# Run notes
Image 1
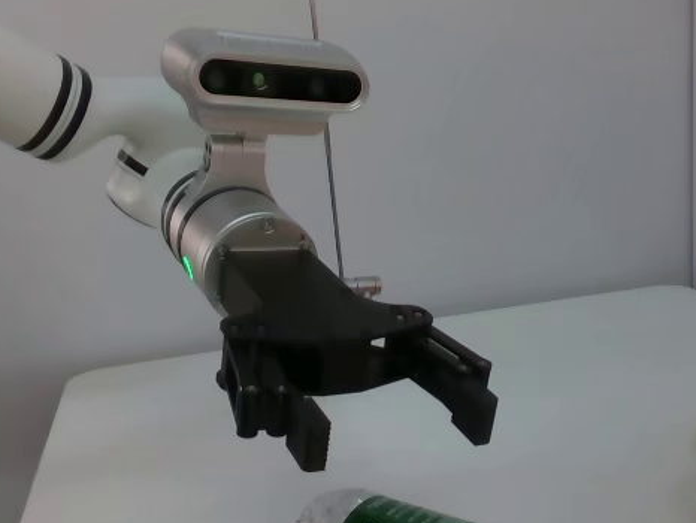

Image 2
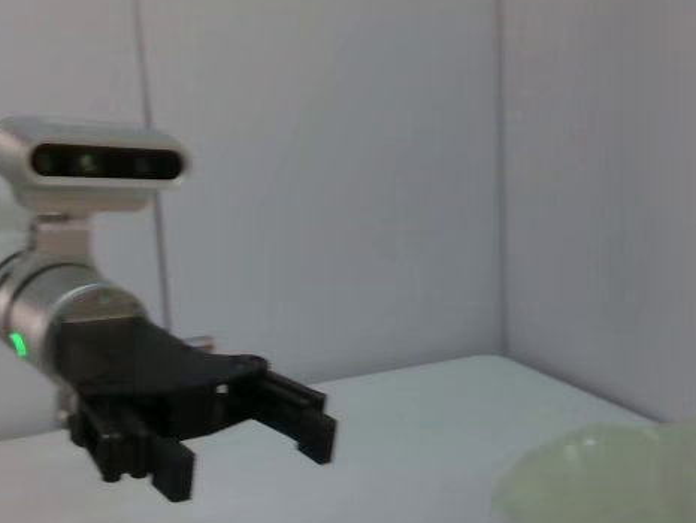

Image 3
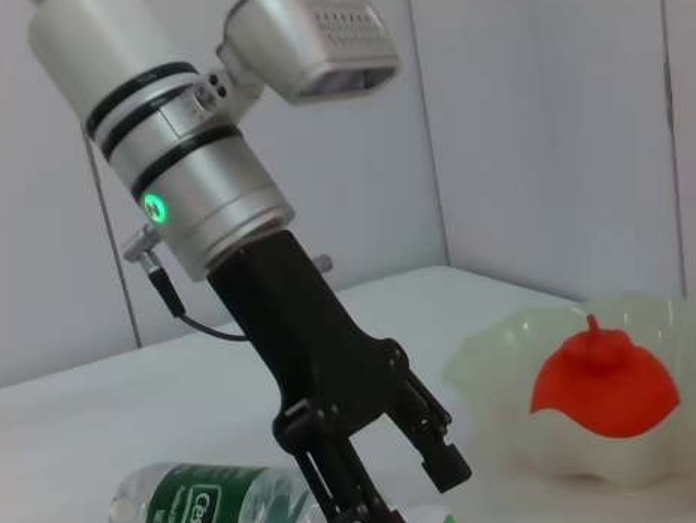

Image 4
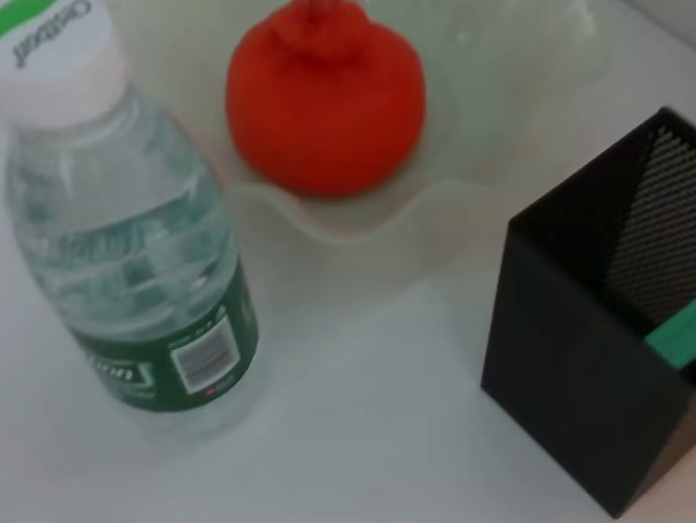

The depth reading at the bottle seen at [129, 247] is 0.246 metres.
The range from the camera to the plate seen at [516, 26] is 0.426 metres.
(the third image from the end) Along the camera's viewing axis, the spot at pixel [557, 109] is 0.847 metres out.
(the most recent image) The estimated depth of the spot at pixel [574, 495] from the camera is 0.324 metres.
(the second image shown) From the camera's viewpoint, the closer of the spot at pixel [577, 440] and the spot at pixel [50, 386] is the spot at pixel [577, 440].
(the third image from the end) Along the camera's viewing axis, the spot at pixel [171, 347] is 0.428 metres out.
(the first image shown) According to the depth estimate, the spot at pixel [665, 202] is 0.902 metres from the camera.
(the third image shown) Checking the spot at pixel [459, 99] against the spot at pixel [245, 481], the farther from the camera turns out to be the spot at pixel [459, 99].
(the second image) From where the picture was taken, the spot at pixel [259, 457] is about 0.730 metres away.
